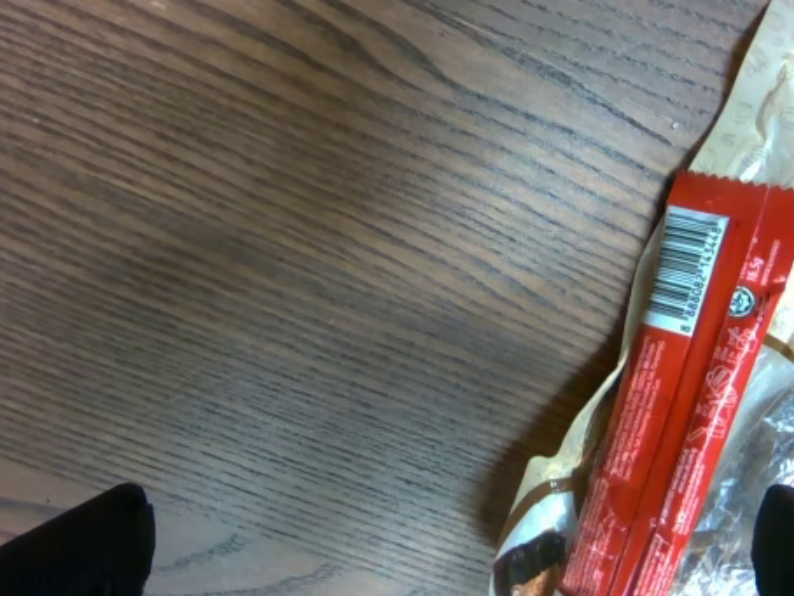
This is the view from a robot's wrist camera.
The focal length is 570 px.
**If the gripper swept sideways toward the red bar wrapper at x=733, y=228, which of its sides, left or right, would the gripper reach last, as seen from the camera?**
right

**Relative to the red bar wrapper, does the gripper go away from or toward it when sliding slightly right in the camera's view?**
toward

